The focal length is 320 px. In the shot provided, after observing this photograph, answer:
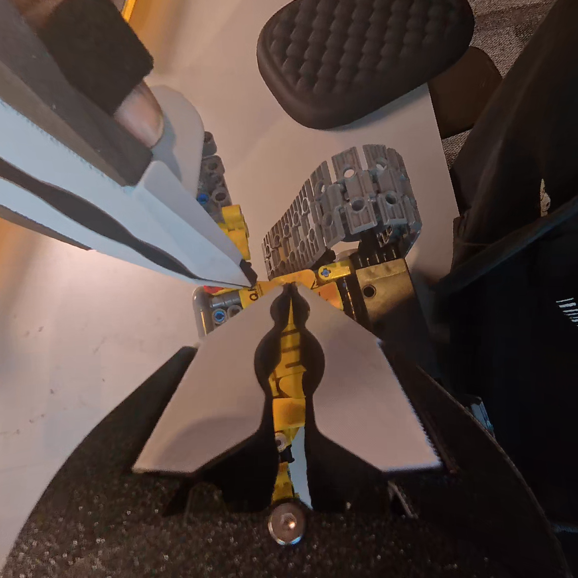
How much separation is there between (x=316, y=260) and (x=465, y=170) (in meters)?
0.188

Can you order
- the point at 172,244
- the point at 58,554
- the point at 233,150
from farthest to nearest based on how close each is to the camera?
the point at 233,150, the point at 172,244, the point at 58,554

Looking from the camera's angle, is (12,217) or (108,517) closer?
(108,517)

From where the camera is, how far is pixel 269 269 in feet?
0.653

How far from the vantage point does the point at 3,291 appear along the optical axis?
287 mm

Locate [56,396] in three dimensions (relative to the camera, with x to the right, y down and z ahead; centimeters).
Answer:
(-18.7, 8.8, 25.7)

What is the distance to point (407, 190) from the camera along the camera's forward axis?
0.147 meters

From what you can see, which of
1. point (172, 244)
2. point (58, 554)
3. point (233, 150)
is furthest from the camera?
point (233, 150)

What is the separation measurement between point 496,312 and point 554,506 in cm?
12.1

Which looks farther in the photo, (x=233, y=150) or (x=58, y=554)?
(x=233, y=150)

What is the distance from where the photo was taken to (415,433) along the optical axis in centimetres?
6.8

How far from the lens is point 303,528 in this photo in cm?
4.8

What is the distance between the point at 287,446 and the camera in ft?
0.467

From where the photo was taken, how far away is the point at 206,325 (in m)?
0.160

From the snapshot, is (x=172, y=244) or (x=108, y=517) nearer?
(x=108, y=517)

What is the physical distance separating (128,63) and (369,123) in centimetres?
24.3

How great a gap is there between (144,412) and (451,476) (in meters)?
0.068

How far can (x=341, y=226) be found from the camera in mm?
140

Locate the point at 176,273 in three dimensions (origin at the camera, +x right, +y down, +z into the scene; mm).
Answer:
(-47, -6, 137)

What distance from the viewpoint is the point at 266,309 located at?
115mm

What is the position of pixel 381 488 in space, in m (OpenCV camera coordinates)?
(0.018, 0.038, 0.057)

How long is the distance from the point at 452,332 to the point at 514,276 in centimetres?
7.2
